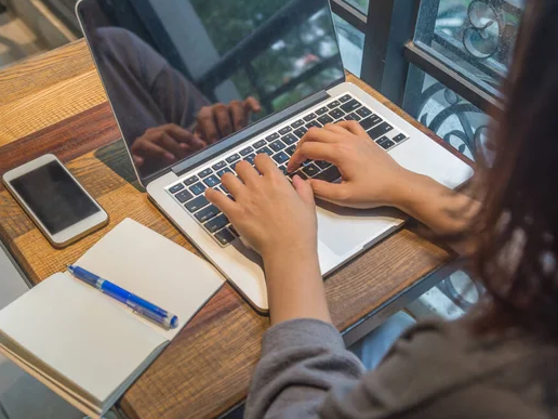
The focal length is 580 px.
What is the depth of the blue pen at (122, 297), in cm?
66.3
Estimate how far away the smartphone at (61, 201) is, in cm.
77.7
